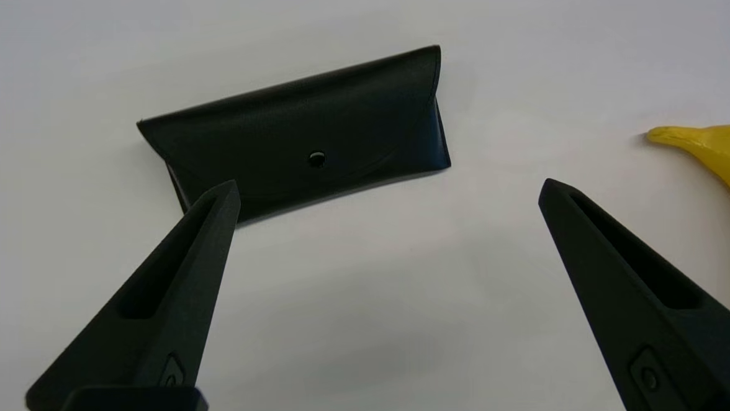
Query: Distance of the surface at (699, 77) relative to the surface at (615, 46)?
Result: 6.5 cm.
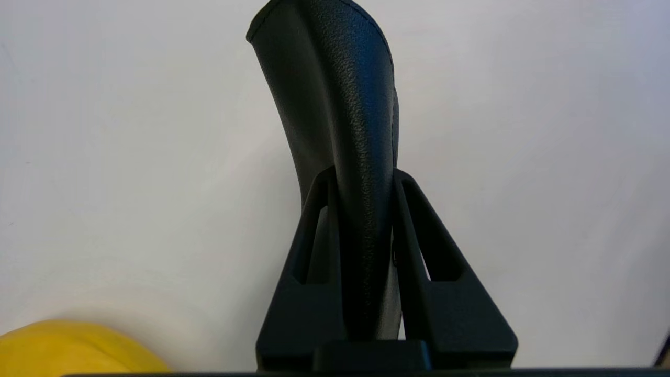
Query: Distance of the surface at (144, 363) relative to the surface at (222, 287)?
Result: 5.4 cm.
